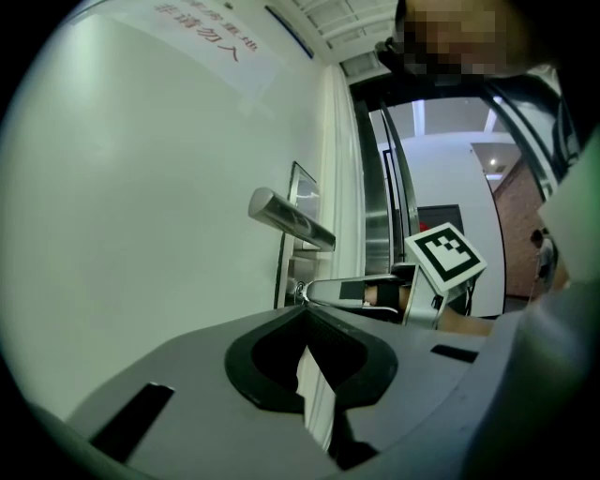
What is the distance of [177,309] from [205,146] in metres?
0.147

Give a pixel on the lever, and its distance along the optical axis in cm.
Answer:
(292, 220), 10.6 cm

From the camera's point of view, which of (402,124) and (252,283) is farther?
(402,124)

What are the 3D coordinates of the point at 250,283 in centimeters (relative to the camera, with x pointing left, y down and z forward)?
(5.5, 4.9, 14.6)

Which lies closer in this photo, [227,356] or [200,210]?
[227,356]

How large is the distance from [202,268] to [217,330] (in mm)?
62

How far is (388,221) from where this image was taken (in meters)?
0.547

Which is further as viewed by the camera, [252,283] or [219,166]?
[252,283]

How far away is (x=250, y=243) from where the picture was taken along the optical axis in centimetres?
14.9

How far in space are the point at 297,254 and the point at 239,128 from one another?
176 mm

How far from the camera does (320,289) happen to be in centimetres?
15.2

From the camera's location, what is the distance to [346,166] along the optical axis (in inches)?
12.19

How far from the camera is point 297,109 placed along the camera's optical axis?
0.750 feet

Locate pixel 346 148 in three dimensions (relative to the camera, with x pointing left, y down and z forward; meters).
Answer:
(-0.119, -0.238, 0.326)

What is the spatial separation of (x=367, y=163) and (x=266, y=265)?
0.730m

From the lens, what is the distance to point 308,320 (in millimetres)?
95

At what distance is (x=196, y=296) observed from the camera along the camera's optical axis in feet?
0.327

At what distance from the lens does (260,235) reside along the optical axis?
0.160m
